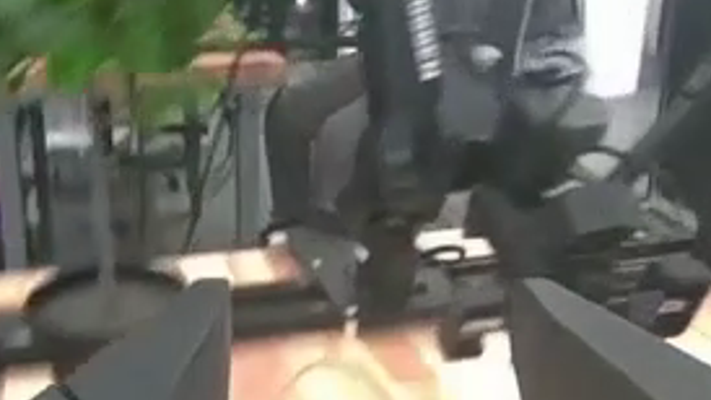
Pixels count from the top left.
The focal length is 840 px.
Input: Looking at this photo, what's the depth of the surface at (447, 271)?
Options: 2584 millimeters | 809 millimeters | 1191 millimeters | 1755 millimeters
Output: 809 millimeters
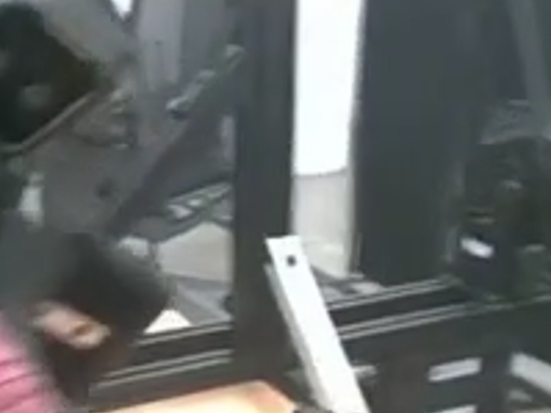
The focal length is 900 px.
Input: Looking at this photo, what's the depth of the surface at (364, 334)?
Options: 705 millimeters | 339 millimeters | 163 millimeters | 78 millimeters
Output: 705 millimeters
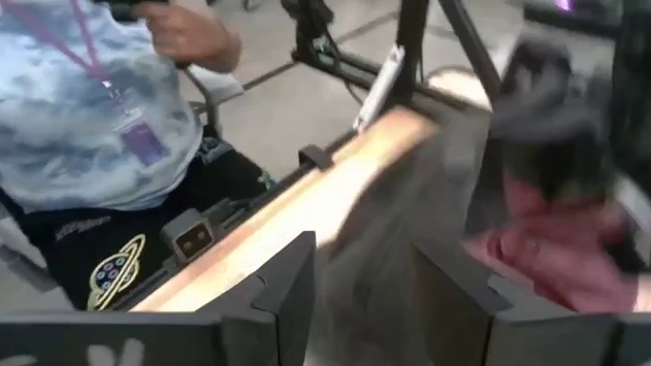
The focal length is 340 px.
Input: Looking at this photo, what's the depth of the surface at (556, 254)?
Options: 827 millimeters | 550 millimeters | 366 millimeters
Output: 366 millimeters
